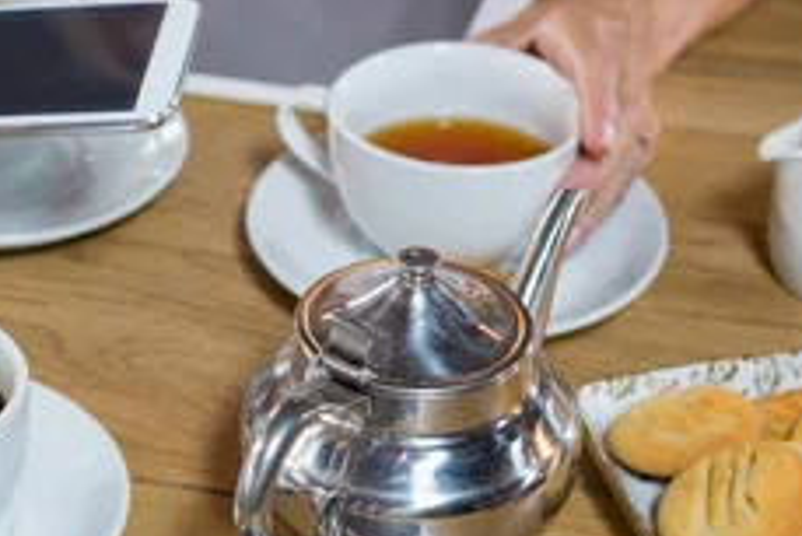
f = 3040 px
**Question:** What does the white coffee cup seen at 439,187 measure across?
A. 25 millimeters
B. 106 millimeters
C. 51 millimeters
D. 12 millimeters
**Answer:** B

**Question:** Depth comparison between the white coffee cup seen at 439,187 and the tablet computer seen at 302,8: which is farther?
A. the tablet computer
B. the white coffee cup
**Answer:** A

